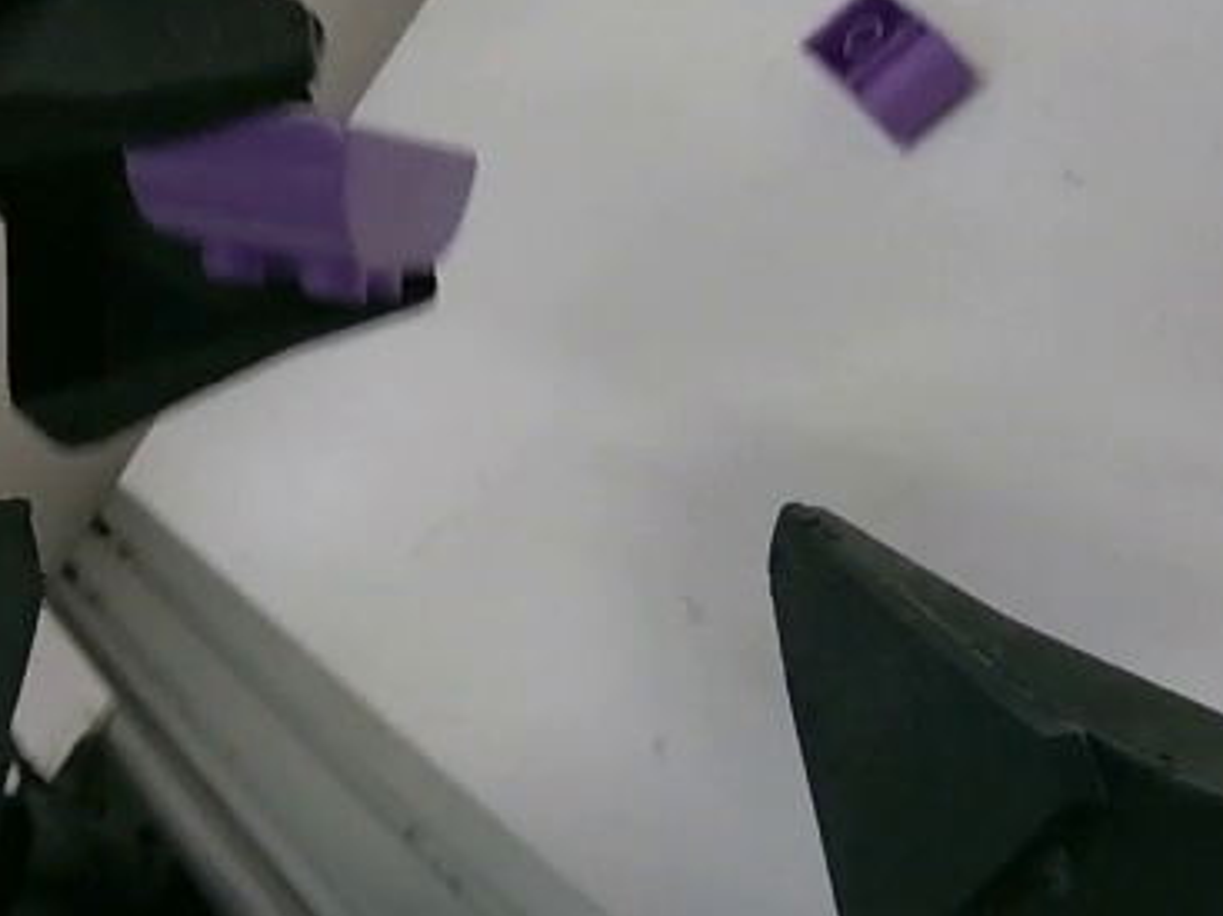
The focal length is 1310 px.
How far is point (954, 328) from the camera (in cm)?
36.3
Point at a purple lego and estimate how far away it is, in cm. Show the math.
Position in the image: (874, 48)
Edge pixels: (853, 99), (928, 28)
Size in pixels = sqrt((928 - 853)^2 + (99 - 28)^2) = 103 px
Real size ≈ 3.1 cm
Depth = focal length * real size / size in pixels = 1310 * 3.1 / 103 = 39.4 cm
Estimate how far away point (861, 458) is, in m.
0.363
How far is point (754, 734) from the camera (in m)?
0.342
